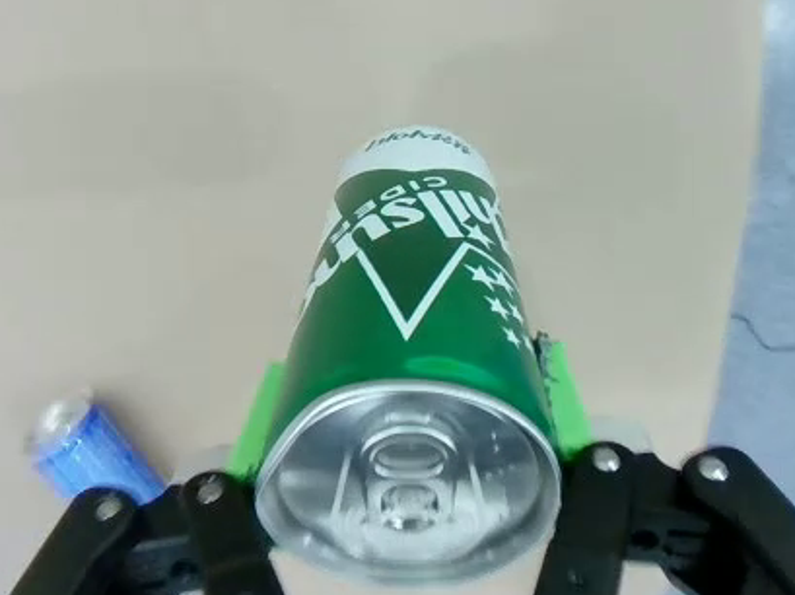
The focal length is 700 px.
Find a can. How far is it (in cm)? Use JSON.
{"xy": [409, 469], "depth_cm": 10.6}
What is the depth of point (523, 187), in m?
0.33
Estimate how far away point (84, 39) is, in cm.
29.9
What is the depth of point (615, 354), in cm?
36.2
